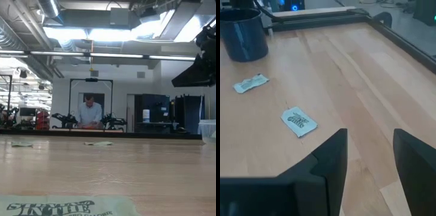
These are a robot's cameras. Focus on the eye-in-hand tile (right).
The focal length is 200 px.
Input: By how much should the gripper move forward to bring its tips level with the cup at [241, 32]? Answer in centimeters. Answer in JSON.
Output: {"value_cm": 32.7}
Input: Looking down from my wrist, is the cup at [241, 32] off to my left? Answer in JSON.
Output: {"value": true}
